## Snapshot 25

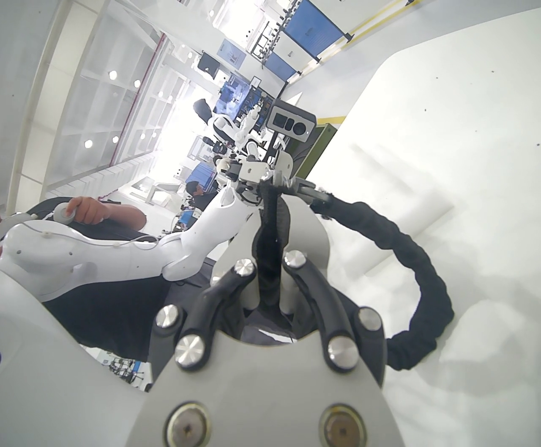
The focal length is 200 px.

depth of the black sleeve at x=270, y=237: 12.5 cm
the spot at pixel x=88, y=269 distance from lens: 37.0 cm
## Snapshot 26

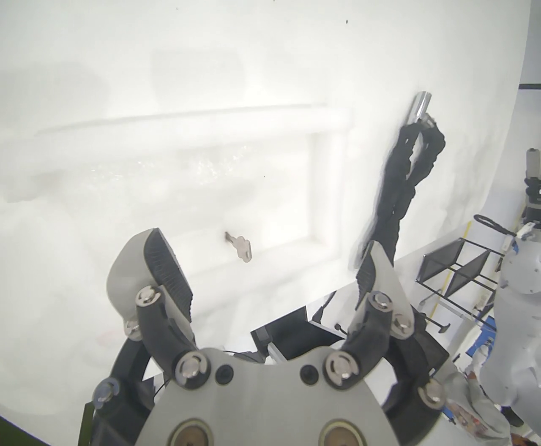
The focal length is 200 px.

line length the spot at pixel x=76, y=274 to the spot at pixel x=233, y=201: 14.5 cm
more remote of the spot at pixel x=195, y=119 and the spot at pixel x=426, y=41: the spot at pixel x=426, y=41
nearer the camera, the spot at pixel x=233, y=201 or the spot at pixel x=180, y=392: the spot at pixel x=180, y=392
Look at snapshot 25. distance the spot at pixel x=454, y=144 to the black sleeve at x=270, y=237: 33.5 cm
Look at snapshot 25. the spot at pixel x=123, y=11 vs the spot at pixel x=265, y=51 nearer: the spot at pixel x=123, y=11
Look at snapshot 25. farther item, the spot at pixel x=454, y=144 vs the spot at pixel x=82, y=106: the spot at pixel x=82, y=106
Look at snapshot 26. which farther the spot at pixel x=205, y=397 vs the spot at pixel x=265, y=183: the spot at pixel x=265, y=183
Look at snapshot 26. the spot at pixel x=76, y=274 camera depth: 15.9 cm
